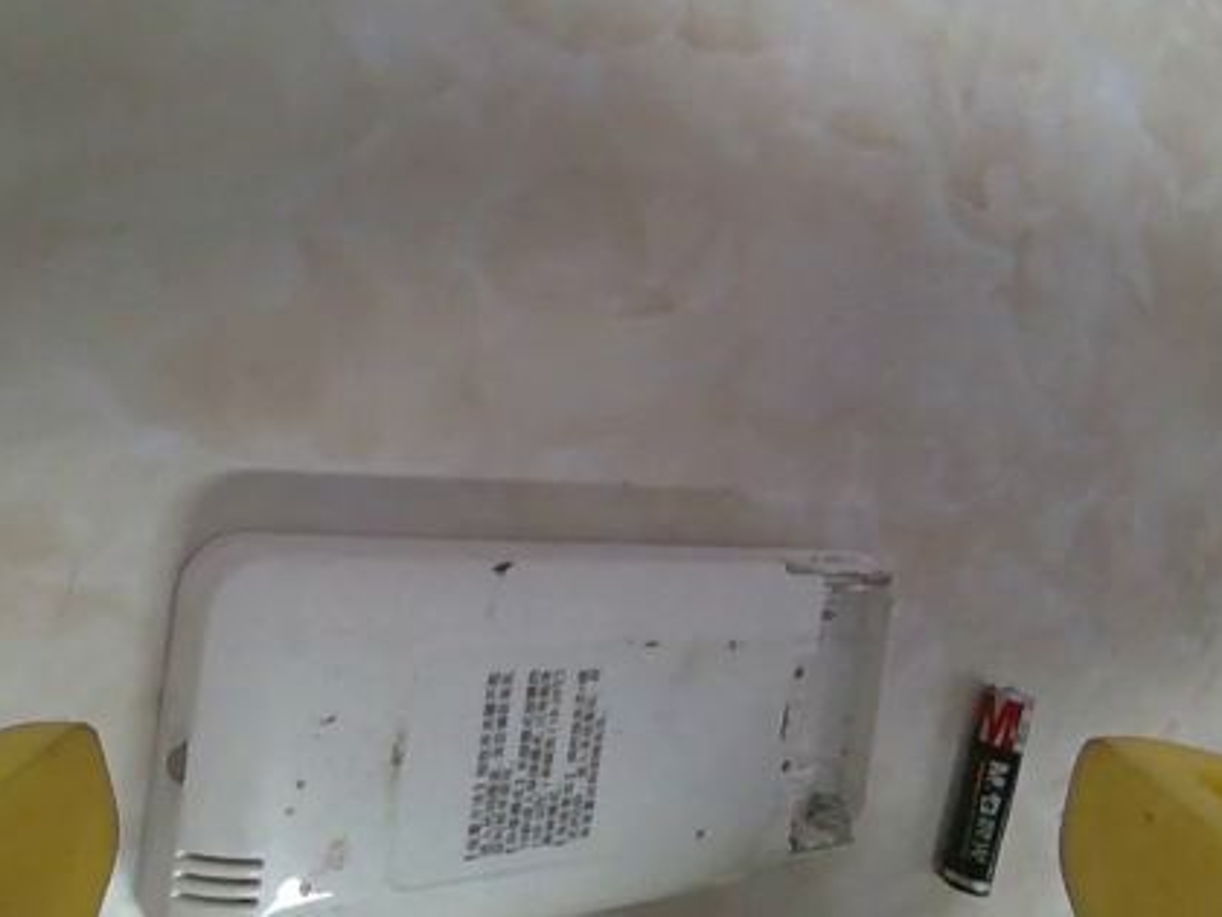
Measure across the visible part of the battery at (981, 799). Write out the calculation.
Actual size ≈ 4.3 cm
Opposite edges: (959, 888), (1009, 688)
Size in the image = sqrt((1009 - 959)^2 + (888 - 688)^2) = 206 px
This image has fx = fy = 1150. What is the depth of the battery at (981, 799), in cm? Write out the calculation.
Depth = focal length * actual size / size in the image = 1150 * 4.3 / 206 = 24.0 cm
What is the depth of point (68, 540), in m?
0.136
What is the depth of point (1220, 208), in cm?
29.4
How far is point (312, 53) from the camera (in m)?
0.150
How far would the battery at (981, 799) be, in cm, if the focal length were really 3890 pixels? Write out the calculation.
Depth = focal length * actual size / size in the image = 3890 * 4.3 / 206 = 81.2 cm
